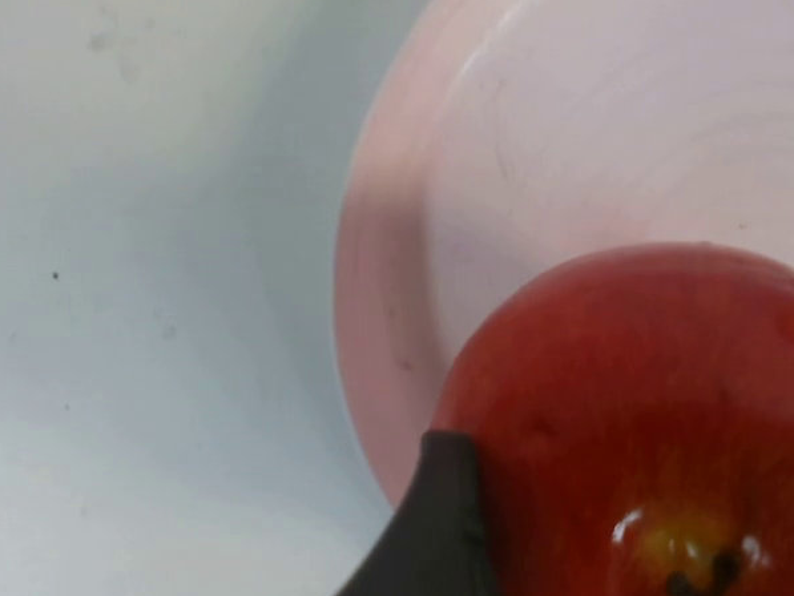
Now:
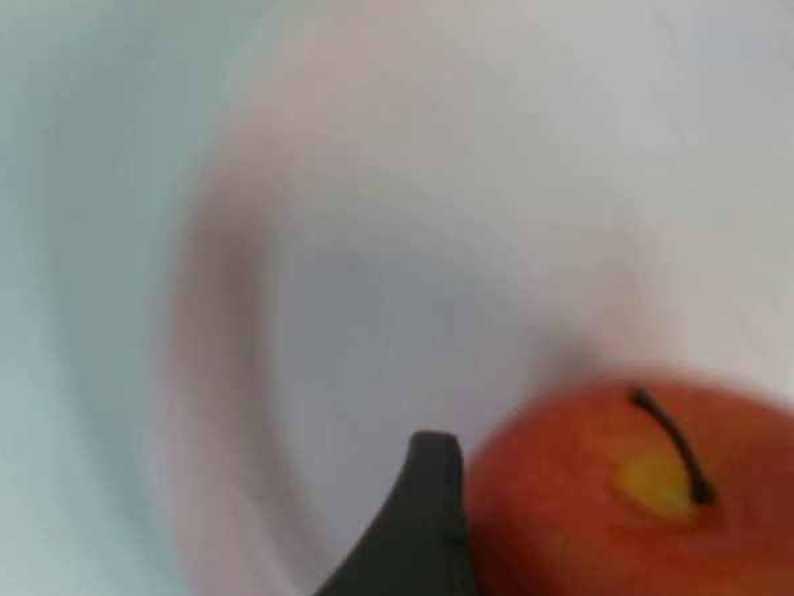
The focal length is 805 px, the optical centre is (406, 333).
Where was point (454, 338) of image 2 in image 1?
[598, 236]
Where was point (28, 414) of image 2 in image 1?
[241, 330]
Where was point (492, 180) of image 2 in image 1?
[624, 86]
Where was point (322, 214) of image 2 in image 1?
[476, 131]
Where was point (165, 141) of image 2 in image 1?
[345, 84]
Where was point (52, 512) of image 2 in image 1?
[261, 417]
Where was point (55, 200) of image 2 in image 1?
[260, 143]
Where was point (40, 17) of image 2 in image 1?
out of view
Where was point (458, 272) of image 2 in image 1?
[598, 174]
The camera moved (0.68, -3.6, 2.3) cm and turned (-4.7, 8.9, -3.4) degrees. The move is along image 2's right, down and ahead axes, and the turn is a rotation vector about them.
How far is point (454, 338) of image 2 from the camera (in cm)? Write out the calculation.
Same point in image 1: (598, 236)
Lens distortion: small
With the camera's turn undone = (598, 236) rotated by (4.7, -8.9, 3.4) degrees = (478, 179)
Parallax in y = 179 - 338 = -159 px
Pixels from centre = 179 - 333 = -154 px
Depth = (focal length * move down - pixels from centre * move ahead) / parallax = (805 * (-3.6) - (-154) * 2.3) / (-159) = (-2898 - (-354.2)) / (-159) = -2543.8 / (-159) = 16.0 cm
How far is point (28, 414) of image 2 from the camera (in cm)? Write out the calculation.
Same point in image 1: (241, 330)
Lens distortion: small
With the camera's turn undone = (241, 330) rotated by (4.7, -8.9, 3.4) degrees = (107, 248)
Parallax in y = 248 - 414 = -166 px
Pixels from centre = 248 - 333 = -85 px
Depth = (focal length * move down - pixels from centre * move ahead) / parallax = (805 * (-3.6) - (-85) * 2.3) / (-166) = (-2898 - (-195.5)) / (-166) = -2702.5 / (-166) = 16.3 cm
